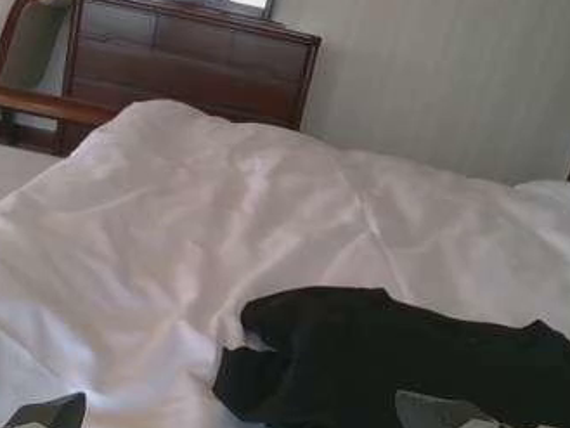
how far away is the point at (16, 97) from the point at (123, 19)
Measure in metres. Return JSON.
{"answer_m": 1.48}

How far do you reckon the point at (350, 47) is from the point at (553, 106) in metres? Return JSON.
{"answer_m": 1.11}

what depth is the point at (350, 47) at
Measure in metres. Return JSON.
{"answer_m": 3.66}

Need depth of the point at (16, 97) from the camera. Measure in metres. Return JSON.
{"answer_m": 1.74}

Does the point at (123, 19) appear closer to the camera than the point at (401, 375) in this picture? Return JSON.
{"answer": false}

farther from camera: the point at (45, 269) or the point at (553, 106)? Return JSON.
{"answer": "point at (553, 106)"}

